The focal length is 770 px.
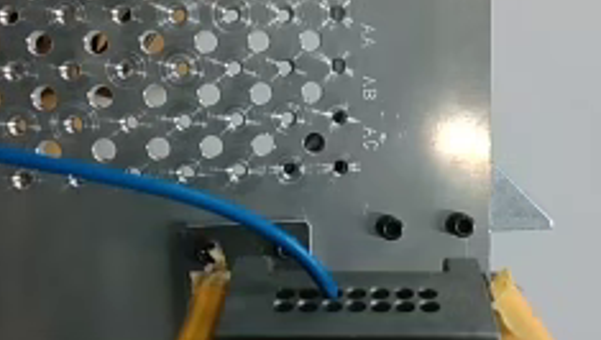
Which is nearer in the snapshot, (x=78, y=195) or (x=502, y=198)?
(x=78, y=195)

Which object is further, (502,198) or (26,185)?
(502,198)

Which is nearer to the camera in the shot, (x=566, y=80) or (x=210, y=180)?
(x=210, y=180)

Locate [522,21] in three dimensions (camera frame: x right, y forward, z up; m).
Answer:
(0.095, 0.325, 0.063)

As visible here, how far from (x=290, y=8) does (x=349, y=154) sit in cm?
6.1

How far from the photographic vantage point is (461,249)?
31.2cm

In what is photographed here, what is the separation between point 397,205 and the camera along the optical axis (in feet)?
1.012

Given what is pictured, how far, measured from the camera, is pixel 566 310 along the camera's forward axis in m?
0.349

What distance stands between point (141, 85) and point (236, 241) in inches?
2.72

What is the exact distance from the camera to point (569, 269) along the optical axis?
34.5 cm

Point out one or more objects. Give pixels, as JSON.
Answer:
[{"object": "dark grey multi-hole connector block", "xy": [359, 315]}]

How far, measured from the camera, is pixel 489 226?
12.28 inches

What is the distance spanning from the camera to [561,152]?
33.5 cm

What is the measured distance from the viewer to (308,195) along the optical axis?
0.305 metres

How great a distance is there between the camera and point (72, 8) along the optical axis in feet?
0.956

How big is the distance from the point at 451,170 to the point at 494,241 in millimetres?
48

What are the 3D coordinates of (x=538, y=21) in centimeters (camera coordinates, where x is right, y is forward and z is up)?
(10.1, 32.6, 6.3)

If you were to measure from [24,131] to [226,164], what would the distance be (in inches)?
2.96
